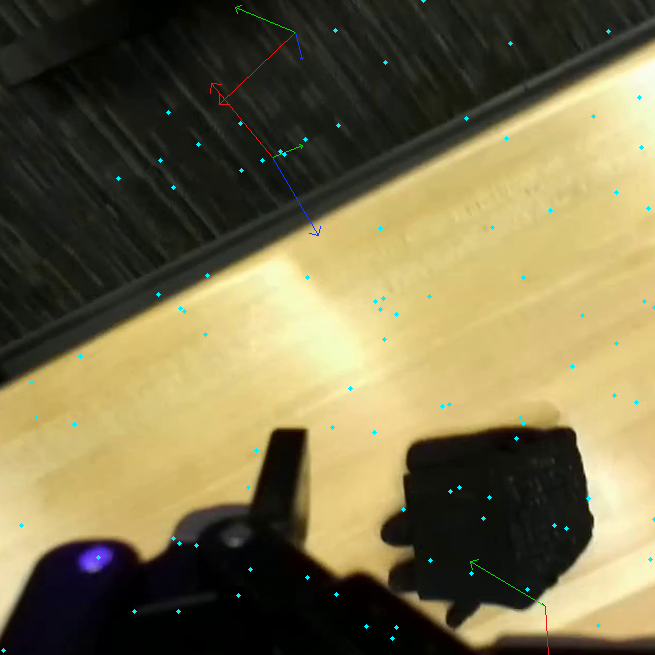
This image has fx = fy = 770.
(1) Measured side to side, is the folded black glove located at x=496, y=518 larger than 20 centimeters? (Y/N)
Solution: N
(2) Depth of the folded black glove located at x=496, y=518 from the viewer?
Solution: Close to 41.7 centimeters.
